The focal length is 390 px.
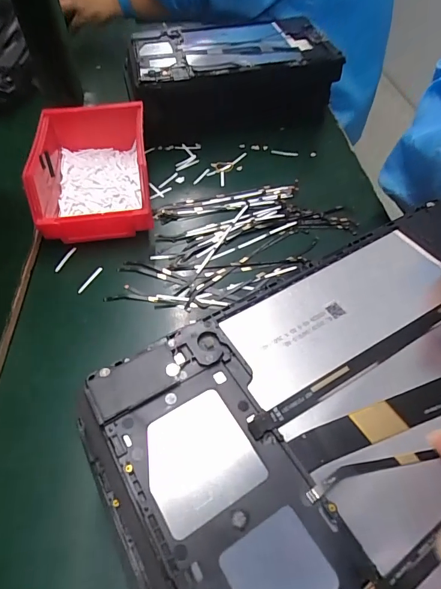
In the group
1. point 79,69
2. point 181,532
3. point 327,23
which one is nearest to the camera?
point 181,532

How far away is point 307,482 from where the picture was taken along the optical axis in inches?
5.90

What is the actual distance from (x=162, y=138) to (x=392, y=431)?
1.364ft

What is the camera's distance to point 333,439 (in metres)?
0.161

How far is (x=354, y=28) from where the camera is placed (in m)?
0.693

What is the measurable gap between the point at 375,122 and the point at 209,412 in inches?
39.91

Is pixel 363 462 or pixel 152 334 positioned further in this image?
pixel 152 334

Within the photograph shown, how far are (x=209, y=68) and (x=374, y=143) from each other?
72.0 centimetres

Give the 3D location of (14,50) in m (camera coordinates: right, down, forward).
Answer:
(-0.330, -0.391, 0.589)

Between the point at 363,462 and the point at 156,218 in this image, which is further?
the point at 156,218

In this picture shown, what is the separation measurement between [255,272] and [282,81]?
248 mm

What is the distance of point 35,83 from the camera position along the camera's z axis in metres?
0.496

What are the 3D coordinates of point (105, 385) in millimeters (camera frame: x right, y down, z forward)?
(-50, 39, 166)

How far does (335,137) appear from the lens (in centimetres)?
47.5

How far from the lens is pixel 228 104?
44.9cm

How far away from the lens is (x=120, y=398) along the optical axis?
16.4cm

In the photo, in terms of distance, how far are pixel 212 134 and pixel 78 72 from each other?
0.944 feet

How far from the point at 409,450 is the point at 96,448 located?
125mm

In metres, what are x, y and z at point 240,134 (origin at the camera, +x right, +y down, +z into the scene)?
(0.024, -0.199, 0.472)

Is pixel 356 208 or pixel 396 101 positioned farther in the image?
pixel 396 101

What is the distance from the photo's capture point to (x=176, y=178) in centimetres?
43.8

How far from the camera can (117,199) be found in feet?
1.255

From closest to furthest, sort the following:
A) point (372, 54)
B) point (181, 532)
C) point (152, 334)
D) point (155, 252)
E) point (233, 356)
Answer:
point (181, 532)
point (233, 356)
point (152, 334)
point (155, 252)
point (372, 54)
